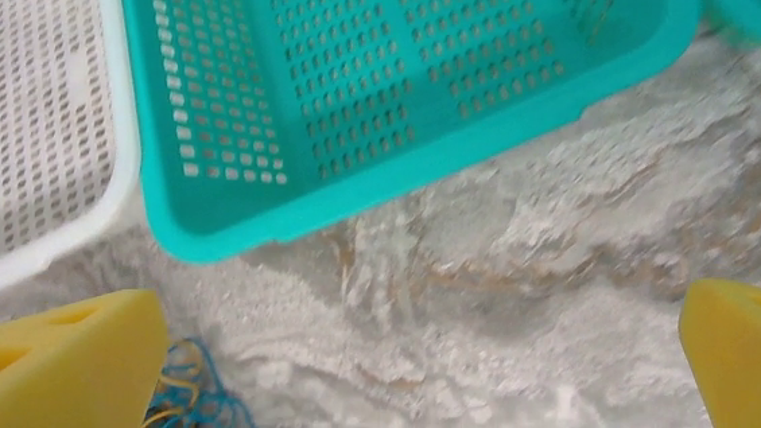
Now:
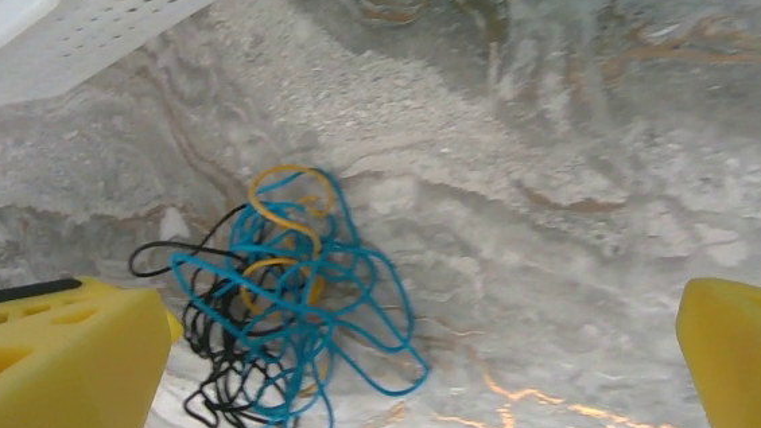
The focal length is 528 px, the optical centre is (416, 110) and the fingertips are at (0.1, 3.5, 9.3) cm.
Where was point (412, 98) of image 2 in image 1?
[290, 302]
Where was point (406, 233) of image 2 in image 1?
[282, 403]
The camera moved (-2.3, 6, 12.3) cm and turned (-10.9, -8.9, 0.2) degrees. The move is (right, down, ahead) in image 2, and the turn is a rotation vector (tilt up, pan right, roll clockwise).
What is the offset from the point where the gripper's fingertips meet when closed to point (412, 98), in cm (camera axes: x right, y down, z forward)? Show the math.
Same point in image 1: (290, 302)
Lens distortion: small
Corrected for the turn = (290, 302) rotated by (10.9, 8.9, -0.2) degrees = (379, 191)
Shift in y = 191 − 98 = 93 px
Pixels from centre = 191 − 110 = 81 px
Depth = (focal length × move down − pixels from centre × move ahead) ÷ shift = (528 × 6 − 81 × 12.3) ÷ 93 = (3168 − 996.3) ÷ 93 = 2171.7 ÷ 93 = 23.4 cm
Right of the camera = (x − centre x) × depth ÷ focal length = (412 − 416) × 23.4 ÷ 528 = -0.2 cm
Down from the camera = (y − centre y) × depth ÷ focal length = (98 − 110) × 23.4 ÷ 528 = -0.5 cm
Offset = (right, down, depth) − fingertips = (-0.2, -0.5, 23.4) − (0.1, 3.5, 9.3) = (-0.3, -4.0, 14.1) cm
If I closed now, would that point be between the fingertips? no
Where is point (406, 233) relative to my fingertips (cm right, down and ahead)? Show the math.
Same point in image 1: (282, 403)
Lens distortion: too large to triangulate
Depth by eye ≈ 22.2 cm
Right of the camera = (x − centre x) × depth ÷ focal length = (406 − 416) × 22.2 ÷ 528 = -0.4 cm
Down from the camera = (y − centre y) × depth ÷ focal length = (233 − 110) × 22.2 ÷ 528 = 5.2 cm
Offset = (right, down, depth) − fingertips = (-0.4, 5.2, 22.2) − (0.1, 3.5, 9.3) = (-0.5, 1.7, 12.9) cm
If I closed now, would that point be between the fingertips? no
